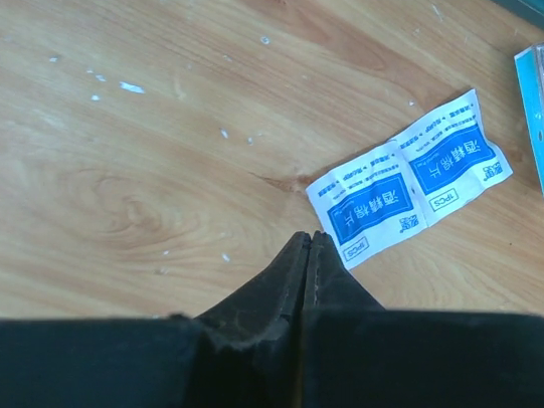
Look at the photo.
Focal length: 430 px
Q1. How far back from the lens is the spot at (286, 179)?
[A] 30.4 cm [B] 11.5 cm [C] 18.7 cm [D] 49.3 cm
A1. [C] 18.7 cm

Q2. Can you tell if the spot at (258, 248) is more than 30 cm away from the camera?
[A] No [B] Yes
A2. [A] No

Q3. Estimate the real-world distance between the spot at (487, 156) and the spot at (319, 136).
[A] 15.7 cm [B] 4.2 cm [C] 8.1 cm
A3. [C] 8.1 cm

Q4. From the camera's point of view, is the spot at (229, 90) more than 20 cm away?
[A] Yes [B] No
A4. [B] No

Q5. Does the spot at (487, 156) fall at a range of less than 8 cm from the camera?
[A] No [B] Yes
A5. [A] No

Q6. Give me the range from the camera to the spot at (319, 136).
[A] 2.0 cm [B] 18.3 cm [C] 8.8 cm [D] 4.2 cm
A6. [B] 18.3 cm

